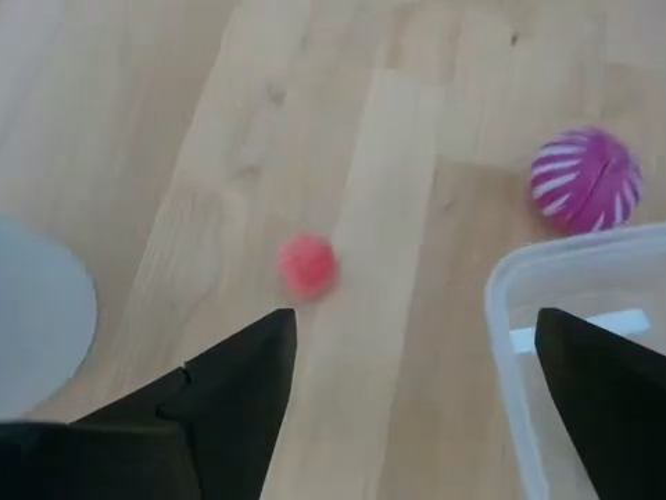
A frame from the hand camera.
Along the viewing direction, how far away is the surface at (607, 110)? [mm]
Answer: 257 mm
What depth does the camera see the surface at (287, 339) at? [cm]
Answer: 9.9 cm
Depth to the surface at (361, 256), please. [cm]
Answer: 23.8 cm
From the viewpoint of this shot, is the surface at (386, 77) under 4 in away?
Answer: no
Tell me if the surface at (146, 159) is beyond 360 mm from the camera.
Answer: no
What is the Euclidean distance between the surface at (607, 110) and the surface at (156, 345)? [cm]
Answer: 28.6 cm
